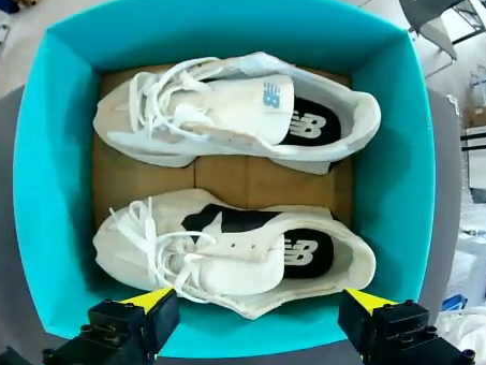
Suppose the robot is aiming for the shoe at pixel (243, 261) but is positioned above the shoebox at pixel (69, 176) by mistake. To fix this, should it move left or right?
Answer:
right
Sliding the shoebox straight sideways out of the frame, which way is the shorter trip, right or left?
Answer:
left
